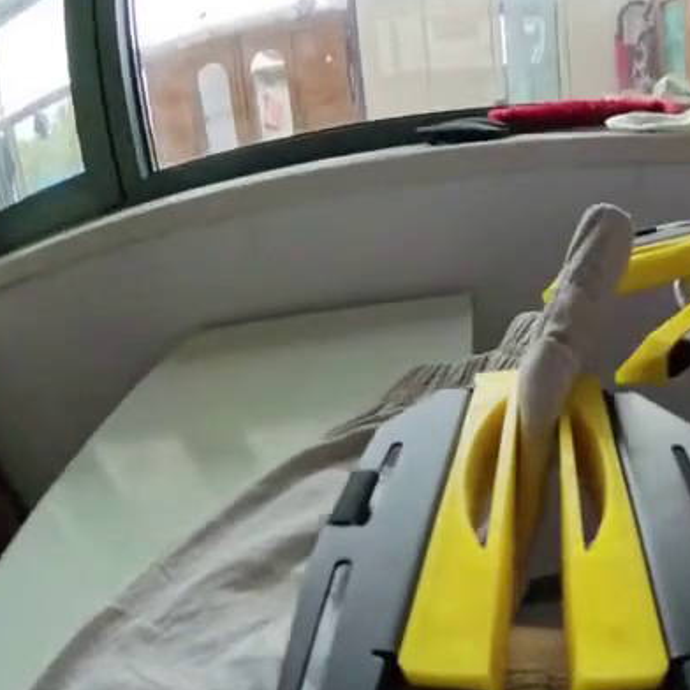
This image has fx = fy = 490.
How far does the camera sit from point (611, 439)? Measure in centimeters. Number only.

8.5

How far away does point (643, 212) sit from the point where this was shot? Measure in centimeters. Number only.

59.4

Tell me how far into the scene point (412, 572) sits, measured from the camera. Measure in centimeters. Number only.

7.3

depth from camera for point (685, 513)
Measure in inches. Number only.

2.6

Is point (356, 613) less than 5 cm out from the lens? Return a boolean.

False

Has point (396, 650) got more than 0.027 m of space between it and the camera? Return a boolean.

True

